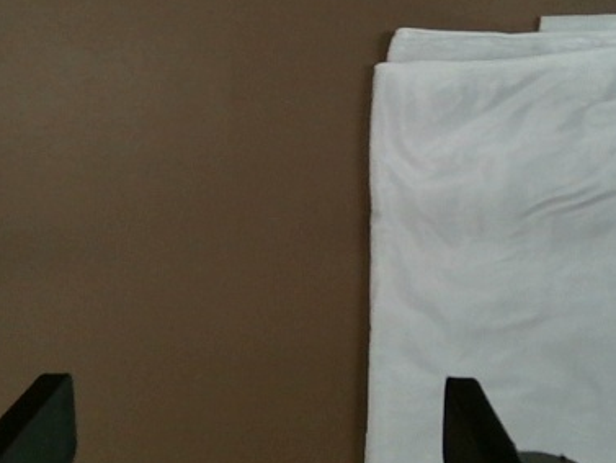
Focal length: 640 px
**Question:** How far is pixel (272, 13) located from pixel (316, 375), in millimeters?
**Answer:** About 295 mm

**Question:** distance from camera to pixel (172, 246), in millimeters?
**Answer:** About 514 mm

**Question:** How far does the camera sit from pixel (316, 375), in millimeters?
**Answer:** About 538 mm

**Question:** Need depth of pixel (404, 25) from the camera. Answer in millimeters.
**Answer:** About 478 mm

**Question:** Camera-to-pixel (272, 13) range, in millimeters?
**Answer:** About 476 mm

**Question:** dist pixel (308, 43) to pixel (404, 25), in millimeters?
**Answer:** About 76 mm

**Question:** Tell me how far into the scene pixel (8, 380) sits, measured from the camera. Answer in millimeters.
**Answer:** About 536 mm

